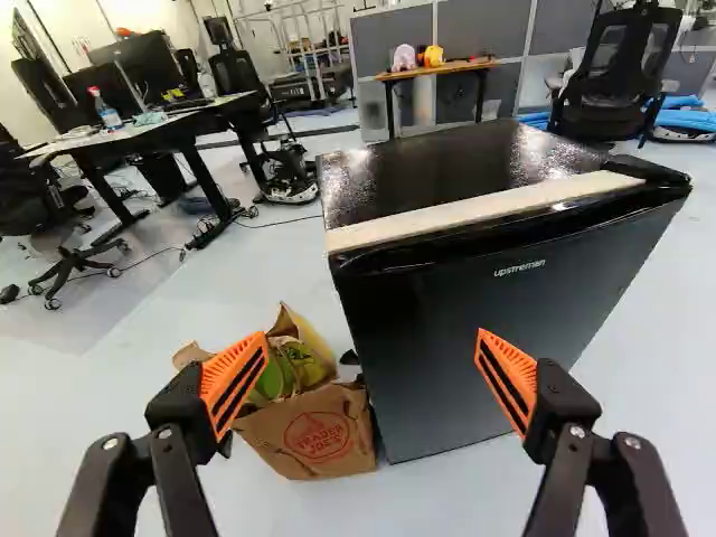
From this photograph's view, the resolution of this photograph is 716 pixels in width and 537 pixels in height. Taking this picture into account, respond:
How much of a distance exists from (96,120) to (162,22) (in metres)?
5.807

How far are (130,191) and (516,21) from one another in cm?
427.2

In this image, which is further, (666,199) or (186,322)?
(186,322)

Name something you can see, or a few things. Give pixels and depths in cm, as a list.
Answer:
- light strip (482, 213): 32.0 cm
- spray bottle (106, 109): 140.5 cm
- pale floor (112, 375): 116.7 cm
- black fridge (448, 324): 38.3 cm
- brown paper bag (326, 432): 71.9 cm

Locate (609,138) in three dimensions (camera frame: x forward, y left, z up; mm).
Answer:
(1538, -1411, 836)

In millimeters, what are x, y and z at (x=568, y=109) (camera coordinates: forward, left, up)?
(1561, -1186, 1017)

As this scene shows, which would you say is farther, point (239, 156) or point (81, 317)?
point (239, 156)

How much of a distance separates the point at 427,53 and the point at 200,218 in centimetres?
243.2

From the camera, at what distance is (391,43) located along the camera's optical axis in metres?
2.503

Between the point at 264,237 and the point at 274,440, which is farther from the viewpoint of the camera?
the point at 264,237

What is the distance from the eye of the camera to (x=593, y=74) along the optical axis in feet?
4.552

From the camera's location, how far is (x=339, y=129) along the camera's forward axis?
3930mm

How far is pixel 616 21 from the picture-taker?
45.33 inches

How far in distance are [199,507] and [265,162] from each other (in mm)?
2950

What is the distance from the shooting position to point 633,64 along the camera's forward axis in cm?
123.2

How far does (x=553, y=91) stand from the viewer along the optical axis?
5.356 ft

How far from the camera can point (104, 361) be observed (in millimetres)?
1230

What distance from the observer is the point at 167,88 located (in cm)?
159.2
